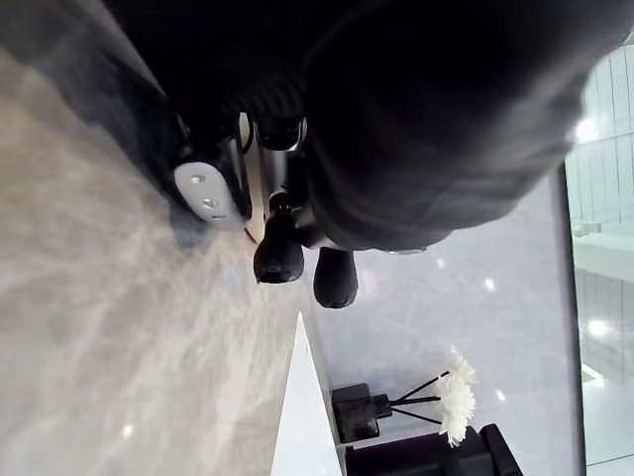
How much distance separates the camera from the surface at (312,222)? It's 9 cm away.
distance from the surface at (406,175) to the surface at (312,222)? About 4 cm, straight-line.
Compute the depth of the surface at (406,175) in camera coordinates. Estimated at 5 cm.
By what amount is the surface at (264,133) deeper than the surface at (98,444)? Roughly 6 cm farther from the camera.
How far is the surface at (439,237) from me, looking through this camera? It's 7 cm away.
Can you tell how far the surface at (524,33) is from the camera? 4 cm from the camera.
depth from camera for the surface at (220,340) 9 cm or so.
